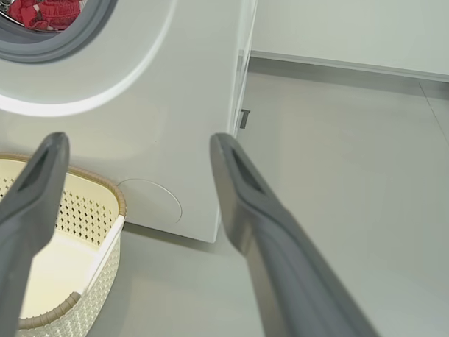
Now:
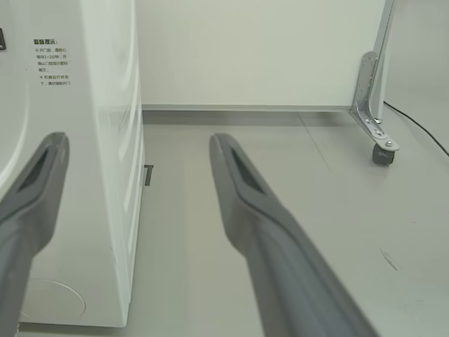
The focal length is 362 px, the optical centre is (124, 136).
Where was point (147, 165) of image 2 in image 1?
[244, 110]
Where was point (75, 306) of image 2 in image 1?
[168, 215]
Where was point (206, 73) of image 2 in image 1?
[325, 23]
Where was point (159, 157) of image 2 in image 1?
[256, 104]
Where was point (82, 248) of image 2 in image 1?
[189, 157]
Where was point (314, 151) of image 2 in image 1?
[432, 123]
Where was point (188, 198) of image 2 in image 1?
[283, 147]
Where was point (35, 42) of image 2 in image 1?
out of view
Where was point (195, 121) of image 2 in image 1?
[299, 75]
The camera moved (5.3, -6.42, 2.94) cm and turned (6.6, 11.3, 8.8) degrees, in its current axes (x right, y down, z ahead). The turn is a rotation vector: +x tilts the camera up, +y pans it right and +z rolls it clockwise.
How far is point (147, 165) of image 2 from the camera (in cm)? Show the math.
In image 1: (244, 110)
Lens distortion: small
With the camera's turn undone = (244, 110) rotated by (-6.6, -11.3, -8.8) degrees = (167, 140)
Shift in y = 140 - 165 = -25 px
Pixels from centre = 140 - 136 = 4 px
Depth = (focal length × move down - pixels from centre × move ahead) / shift = (362 × (-6.42) - 4 × 2.94) / (-25) = (-2324.04 - 11.76) / (-25) = -2335.8 / (-25) = 93.4 cm
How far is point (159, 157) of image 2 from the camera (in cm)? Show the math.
In image 1: (256, 104)
Lens distortion: small
With the camera's turn undone = (256, 104) rotated by (-6.6, -11.3, -8.8) degrees = (176, 133)
Shift in y = 133 - 157 = -24 px
Pixels from centre = 133 - 136 = -3 px
Depth = (focal length × move down - pixels from centre × move ahead) / shift = (362 × (-6.42) - (-3) × 2.94) / (-24) = (-2324.04 - (-8.82)) / (-24) = -2315.22 / (-24) = 96.5 cm
